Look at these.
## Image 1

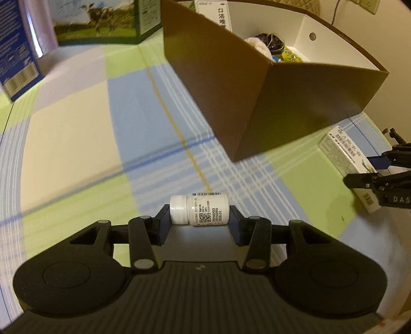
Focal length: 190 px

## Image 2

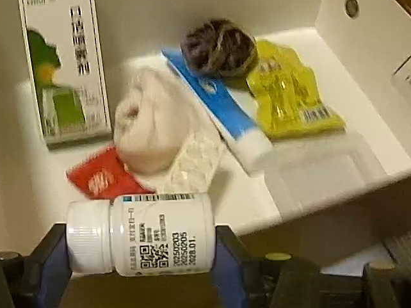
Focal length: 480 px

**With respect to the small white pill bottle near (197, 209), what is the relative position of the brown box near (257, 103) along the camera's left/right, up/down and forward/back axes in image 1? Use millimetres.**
right 43 mm / up 77 mm / back 13 mm

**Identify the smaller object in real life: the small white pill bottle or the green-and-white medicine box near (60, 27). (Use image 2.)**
the small white pill bottle

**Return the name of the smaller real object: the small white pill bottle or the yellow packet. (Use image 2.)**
the small white pill bottle

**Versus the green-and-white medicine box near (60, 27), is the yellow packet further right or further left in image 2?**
right

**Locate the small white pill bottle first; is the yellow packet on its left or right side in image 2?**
right

